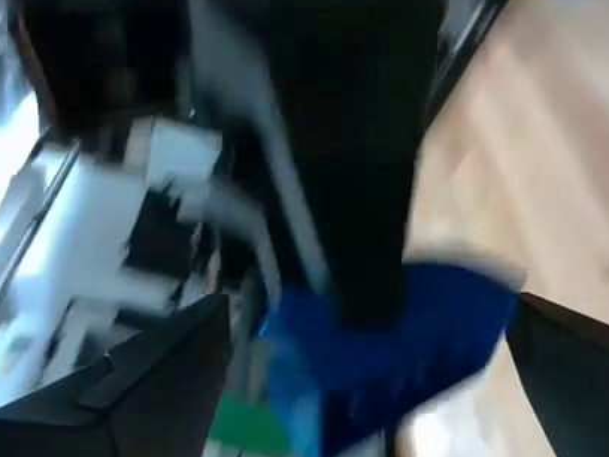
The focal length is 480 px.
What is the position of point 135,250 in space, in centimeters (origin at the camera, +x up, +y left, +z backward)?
(-16.9, 132.1, -383.3)

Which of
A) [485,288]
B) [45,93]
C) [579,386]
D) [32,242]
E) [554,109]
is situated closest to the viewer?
[579,386]

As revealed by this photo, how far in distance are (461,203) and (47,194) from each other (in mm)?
4406

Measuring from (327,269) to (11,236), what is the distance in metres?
4.564

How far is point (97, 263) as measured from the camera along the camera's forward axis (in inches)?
161.01

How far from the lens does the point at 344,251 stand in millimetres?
93

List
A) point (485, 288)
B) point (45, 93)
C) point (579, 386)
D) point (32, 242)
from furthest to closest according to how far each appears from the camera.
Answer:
point (32, 242)
point (45, 93)
point (485, 288)
point (579, 386)

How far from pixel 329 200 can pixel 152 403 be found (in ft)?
0.160

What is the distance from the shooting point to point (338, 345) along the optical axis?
88 millimetres

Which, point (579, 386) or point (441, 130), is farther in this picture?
point (441, 130)

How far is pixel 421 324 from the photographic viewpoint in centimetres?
9.2

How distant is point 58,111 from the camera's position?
14.7 centimetres

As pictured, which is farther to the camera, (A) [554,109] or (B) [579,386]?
(A) [554,109]

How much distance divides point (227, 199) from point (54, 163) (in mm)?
4727

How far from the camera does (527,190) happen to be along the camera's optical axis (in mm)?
397

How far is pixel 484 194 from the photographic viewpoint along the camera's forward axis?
0.457m

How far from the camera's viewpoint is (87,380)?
2.70 inches

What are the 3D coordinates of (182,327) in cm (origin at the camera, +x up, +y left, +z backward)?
(-1.8, 2.2, -8.8)

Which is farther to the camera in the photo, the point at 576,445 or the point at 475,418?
the point at 475,418

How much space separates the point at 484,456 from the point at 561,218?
0.639 feet

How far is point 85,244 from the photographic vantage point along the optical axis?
4128 mm

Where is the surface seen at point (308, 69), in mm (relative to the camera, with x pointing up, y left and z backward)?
(33, -1, -100)
